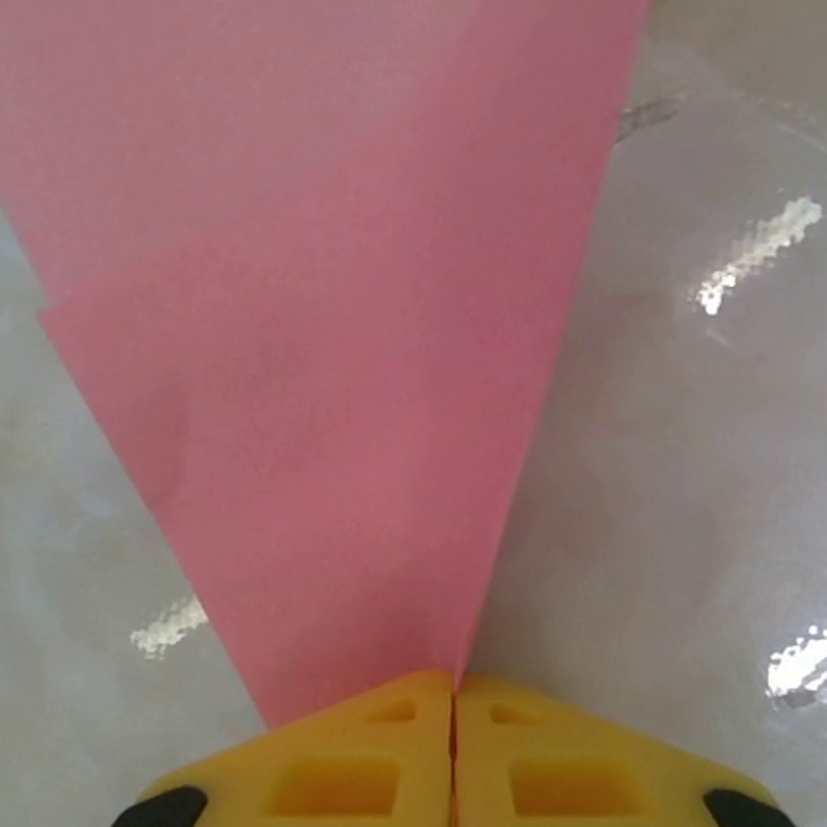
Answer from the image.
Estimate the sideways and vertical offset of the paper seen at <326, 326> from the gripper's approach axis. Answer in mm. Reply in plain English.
The alignment correction needed for the paper seen at <326, 326> in gripper coordinates is 16 mm left and 42 mm up.

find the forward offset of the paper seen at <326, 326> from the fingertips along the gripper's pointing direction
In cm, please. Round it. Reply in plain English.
The forward distance from the fingertips along the approach axis to the paper seen at <326, 326> is 2 cm.

